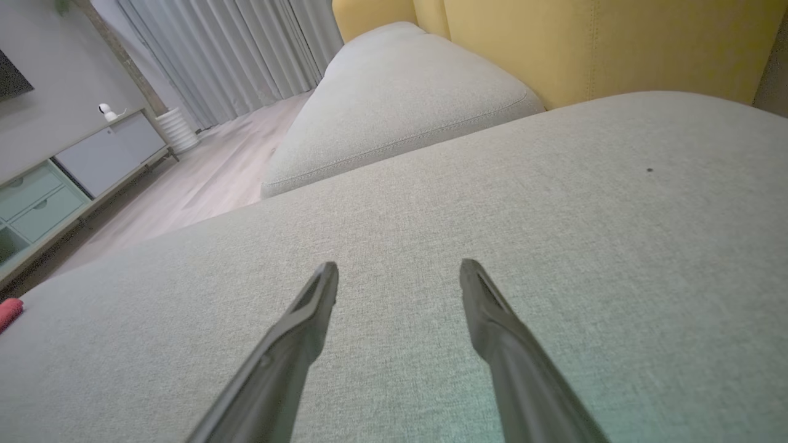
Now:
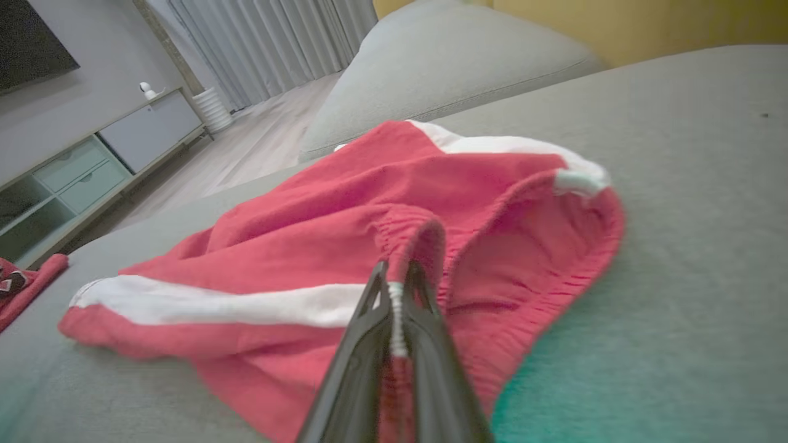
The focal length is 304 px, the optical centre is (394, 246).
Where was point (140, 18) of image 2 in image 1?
[100, 39]
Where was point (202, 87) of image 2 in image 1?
[165, 108]
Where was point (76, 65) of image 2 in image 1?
[30, 87]
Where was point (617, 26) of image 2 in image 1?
[550, 68]
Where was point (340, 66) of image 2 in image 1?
[308, 86]
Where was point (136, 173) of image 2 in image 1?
[96, 198]
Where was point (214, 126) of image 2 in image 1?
[179, 146]
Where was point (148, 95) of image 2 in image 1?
[108, 116]
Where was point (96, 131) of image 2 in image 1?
[51, 156]
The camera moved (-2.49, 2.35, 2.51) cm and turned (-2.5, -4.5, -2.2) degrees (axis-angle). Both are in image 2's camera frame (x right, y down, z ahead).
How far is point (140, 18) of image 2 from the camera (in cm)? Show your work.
Same point in image 1: (100, 39)
Lens distortion: too large to triangulate
Estimated depth: about 257.4 cm
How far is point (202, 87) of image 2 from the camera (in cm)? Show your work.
Same point in image 1: (165, 108)
Lens distortion: small
Without the rotation = (165, 108) rotated by (2.5, 4.5, 2.2) degrees = (202, 92)
Parallax in y = 92 - 87 = 5 px, too small to triangulate
Estimated depth: about 288.9 cm
